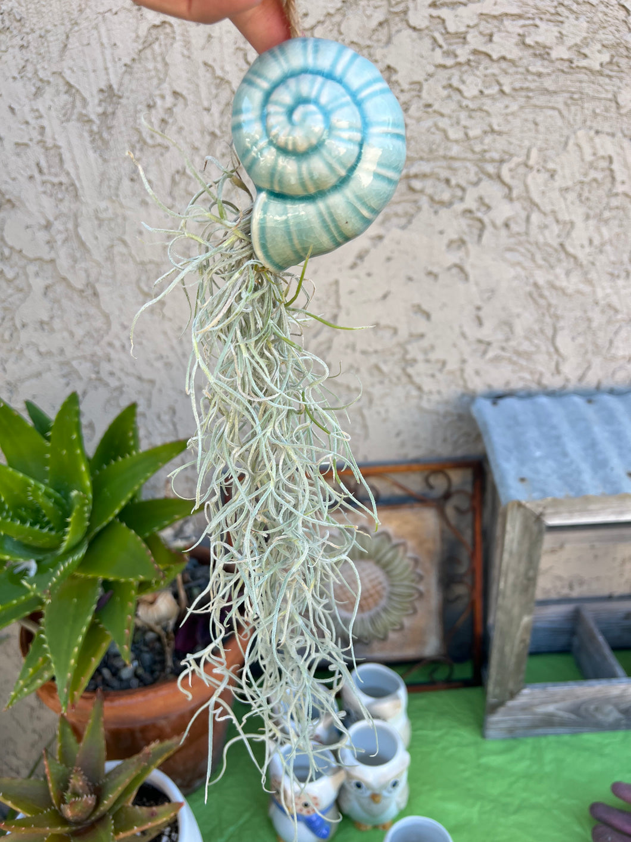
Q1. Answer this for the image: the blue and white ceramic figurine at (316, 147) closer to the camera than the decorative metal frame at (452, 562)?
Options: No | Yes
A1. Yes

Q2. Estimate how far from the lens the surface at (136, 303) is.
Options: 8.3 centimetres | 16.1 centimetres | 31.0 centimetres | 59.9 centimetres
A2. 59.9 centimetres

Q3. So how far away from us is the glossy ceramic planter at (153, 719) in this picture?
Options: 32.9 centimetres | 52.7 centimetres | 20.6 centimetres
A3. 52.7 centimetres

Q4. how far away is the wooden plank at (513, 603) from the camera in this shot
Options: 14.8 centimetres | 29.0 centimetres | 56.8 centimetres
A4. 56.8 centimetres

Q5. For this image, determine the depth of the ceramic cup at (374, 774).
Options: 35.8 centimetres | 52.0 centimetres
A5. 52.0 centimetres

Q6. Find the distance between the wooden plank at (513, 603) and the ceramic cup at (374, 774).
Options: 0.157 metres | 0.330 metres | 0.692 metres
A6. 0.157 metres

